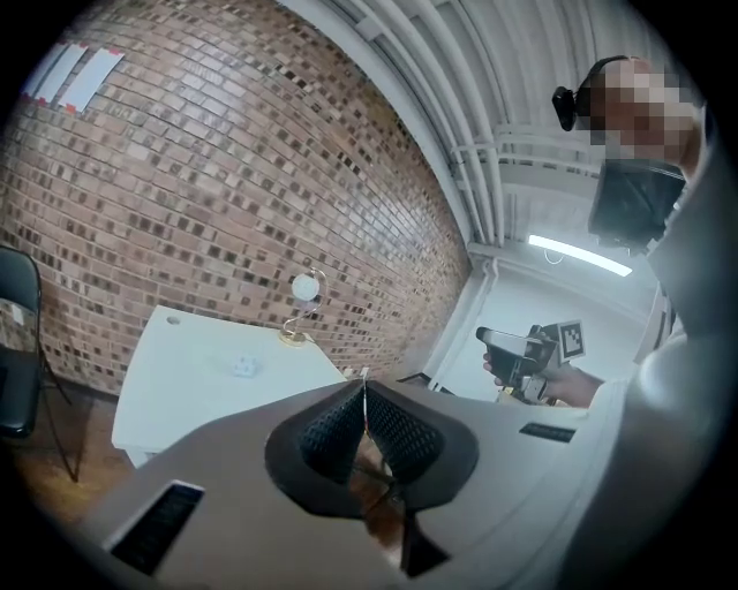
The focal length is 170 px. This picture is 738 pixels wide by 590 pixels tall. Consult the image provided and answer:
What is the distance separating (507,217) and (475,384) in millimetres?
2794

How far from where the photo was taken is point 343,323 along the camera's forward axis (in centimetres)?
128.3

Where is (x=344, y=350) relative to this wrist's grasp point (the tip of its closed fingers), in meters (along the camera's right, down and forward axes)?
(-0.168, 0.452, 1.297)

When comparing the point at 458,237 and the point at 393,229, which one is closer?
the point at 393,229

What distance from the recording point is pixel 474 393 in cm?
244.8

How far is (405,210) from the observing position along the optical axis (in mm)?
1299

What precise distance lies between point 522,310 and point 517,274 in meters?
0.66

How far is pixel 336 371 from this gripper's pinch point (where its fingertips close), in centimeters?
80.7

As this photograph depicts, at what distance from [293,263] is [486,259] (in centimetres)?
300.3

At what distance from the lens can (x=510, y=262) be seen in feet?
7.33

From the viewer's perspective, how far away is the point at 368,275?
128.0 cm

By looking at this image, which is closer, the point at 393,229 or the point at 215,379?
the point at 215,379

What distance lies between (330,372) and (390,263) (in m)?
0.96

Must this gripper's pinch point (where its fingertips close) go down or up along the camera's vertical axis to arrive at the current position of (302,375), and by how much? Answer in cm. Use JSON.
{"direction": "down", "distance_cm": 30.0}

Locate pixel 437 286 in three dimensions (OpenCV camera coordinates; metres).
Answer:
(0.996, -0.060, 2.219)

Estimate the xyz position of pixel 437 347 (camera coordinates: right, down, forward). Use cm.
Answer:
(146.8, 112.2, 318.7)

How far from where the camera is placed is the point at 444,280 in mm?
2330

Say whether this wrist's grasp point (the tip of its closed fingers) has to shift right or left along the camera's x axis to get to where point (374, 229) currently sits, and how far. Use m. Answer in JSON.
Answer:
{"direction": "right", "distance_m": 0.068}

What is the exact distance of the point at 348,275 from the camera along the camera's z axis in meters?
1.16

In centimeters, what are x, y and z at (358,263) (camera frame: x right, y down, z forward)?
(-3.6, -18.9, 117.4)

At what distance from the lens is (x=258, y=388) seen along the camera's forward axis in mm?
471

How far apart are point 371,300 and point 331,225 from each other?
689 mm

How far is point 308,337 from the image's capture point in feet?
3.33

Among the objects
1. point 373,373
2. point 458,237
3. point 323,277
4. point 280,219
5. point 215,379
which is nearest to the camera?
point 215,379

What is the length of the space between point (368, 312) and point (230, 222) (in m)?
1.13

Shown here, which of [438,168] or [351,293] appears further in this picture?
[438,168]

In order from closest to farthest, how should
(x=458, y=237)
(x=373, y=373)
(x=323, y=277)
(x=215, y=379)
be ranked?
(x=215, y=379) < (x=323, y=277) < (x=373, y=373) < (x=458, y=237)
